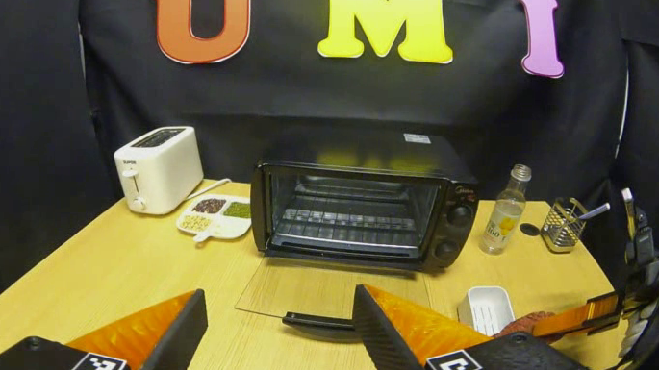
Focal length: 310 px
From the lens, pixel (50, 96) is about 20 inches away.
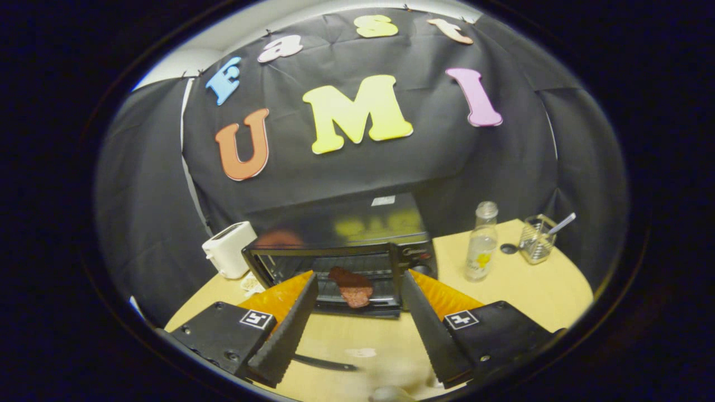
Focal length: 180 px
From the lens, pixel (403, 235) is about 10 inches away.
